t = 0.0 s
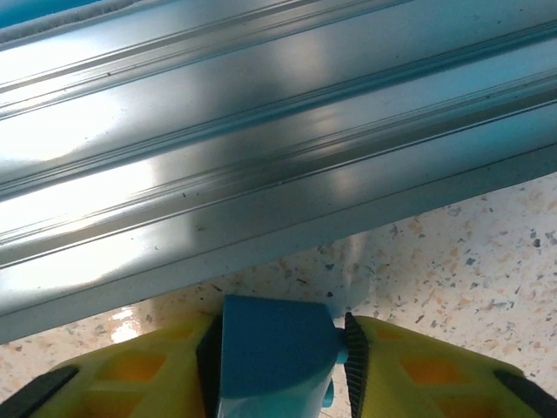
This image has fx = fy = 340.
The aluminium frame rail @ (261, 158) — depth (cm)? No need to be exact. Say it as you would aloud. eight centimetres
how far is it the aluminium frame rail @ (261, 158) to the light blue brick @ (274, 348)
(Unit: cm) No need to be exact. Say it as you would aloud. four centimetres
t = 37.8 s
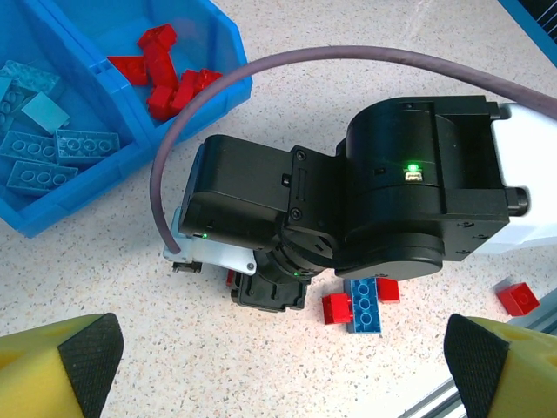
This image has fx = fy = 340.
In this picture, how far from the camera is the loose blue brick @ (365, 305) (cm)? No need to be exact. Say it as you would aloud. thirty-nine centimetres
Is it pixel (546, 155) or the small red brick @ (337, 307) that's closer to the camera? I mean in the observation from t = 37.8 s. pixel (546, 155)
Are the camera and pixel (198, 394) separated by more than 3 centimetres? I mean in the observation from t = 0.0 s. yep
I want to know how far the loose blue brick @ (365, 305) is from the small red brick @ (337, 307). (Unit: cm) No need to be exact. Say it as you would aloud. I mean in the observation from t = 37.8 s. four centimetres
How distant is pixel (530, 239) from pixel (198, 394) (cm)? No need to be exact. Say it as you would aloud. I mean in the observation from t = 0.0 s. ten centimetres
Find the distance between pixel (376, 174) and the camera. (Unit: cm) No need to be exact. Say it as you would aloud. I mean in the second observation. sixteen centimetres
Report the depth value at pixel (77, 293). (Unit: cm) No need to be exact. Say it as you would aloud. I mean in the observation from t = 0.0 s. nine centimetres
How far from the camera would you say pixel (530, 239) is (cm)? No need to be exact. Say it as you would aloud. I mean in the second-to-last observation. ten centimetres
